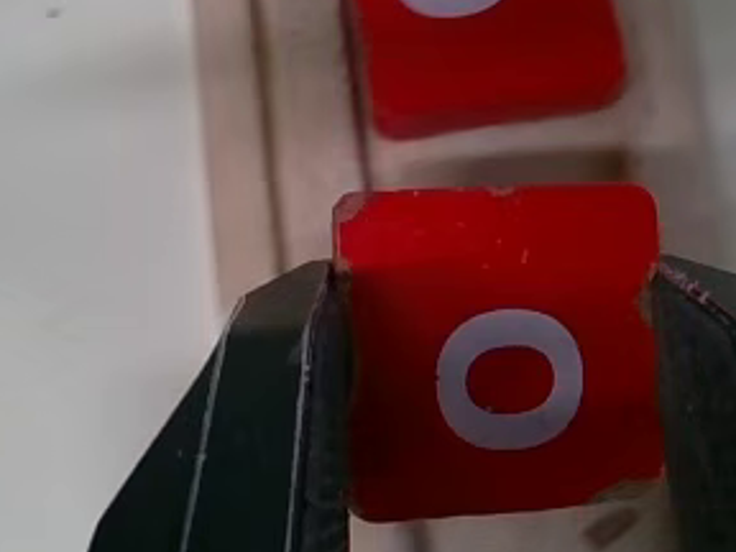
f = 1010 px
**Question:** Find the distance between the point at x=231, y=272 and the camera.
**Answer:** about 13.6 centimeters

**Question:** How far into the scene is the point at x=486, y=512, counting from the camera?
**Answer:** about 9.9 centimeters

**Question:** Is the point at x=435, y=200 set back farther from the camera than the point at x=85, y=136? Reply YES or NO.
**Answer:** NO

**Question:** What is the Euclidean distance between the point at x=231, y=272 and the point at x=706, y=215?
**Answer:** about 6.6 centimeters

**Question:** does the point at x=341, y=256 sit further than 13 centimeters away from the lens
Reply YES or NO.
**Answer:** NO

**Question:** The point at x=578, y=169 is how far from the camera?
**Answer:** about 13.9 centimeters

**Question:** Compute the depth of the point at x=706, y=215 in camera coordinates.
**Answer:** about 13.8 centimeters

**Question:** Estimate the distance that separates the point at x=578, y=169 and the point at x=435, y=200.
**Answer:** about 4.7 centimeters

